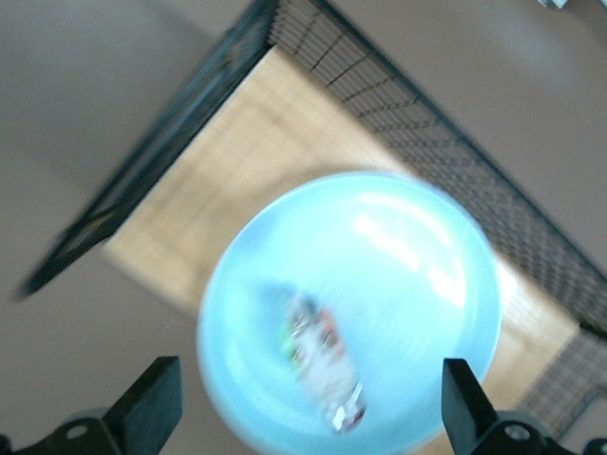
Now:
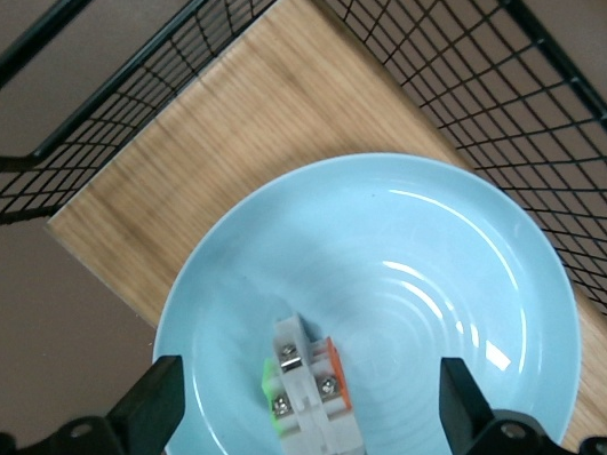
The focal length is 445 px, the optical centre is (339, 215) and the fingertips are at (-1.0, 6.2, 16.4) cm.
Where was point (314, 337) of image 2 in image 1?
[314, 306]
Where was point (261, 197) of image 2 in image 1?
[267, 213]
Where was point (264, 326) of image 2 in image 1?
[277, 302]
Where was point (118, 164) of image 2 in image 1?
[156, 195]
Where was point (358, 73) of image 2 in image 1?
[325, 111]
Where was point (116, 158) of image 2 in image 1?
[154, 190]
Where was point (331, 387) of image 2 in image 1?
[330, 340]
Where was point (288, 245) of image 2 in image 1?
[288, 243]
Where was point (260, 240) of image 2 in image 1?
[268, 242]
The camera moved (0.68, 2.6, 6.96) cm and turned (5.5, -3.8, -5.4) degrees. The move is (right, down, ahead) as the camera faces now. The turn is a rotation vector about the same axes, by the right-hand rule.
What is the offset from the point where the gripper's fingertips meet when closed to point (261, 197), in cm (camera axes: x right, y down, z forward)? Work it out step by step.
Same point in image 1: (267, 213)
Lens distortion: small
Without the rotation = (267, 213) rotated by (-5.5, 3.8, 5.4) degrees = (295, 250)
Parallax in y = 250 − 197 = 53 px
Pixels from centre = 250 − 215 = 35 px
Depth = (focal length × move down − pixels from centre × move ahead) / parallax = (445 × 2.6 − 35 × 6.96) / 53 = (1157 − 243.6) / 53 = 913.4 / 53 = 17.2 cm
Right of the camera = (x − centre x) × depth / focal length = (261 − 339) × 17.2 / 445 = -3.0 cm
Down from the camera = (y − centre y) × depth / focal length = (197 − 215) × 17.2 / 445 = -0.7 cm
From the fingertips = (right, down, depth) − fingertips = (-3.0, -0.7, 17.2) − (-1.0, 6.2, 16.4) = (-2.0, -6.9, 0.8) cm
Between the fingers? no
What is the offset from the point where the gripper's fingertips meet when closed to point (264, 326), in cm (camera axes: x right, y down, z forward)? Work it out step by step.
Same point in image 1: (277, 302)
Lens distortion: small
Without the rotation = (277, 302) rotated by (-5.5, 3.8, 5.4) degrees = (296, 341)
Parallax in x = 296 − 264 = 32 px
Pixels from centre = 296 − 339 = -43 px
Depth = (focal length × move right − pixels from centre × move ahead) / parallax = (445 × 0.68 − (-43) × 6.96) / 32 = (302.6 − (-299.28)) / 32 = 601.88 / 32 = 18.8 cm
Right of the camera = (x − centre x) × depth / focal length = (264 − 339) × 18.8 / 445 = -3.2 cm
Down from the camera = (y − centre y) × depth / focal length = (326 − 215) × 18.8 / 445 = 4.7 cm
From the fingertips = (right, down, depth) − fingertips = (-3.2, 4.7, 18.8) − (-1.0, 6.2, 16.4) = (-2.2, -1.5, 2.4) cm
Between the fingers? no
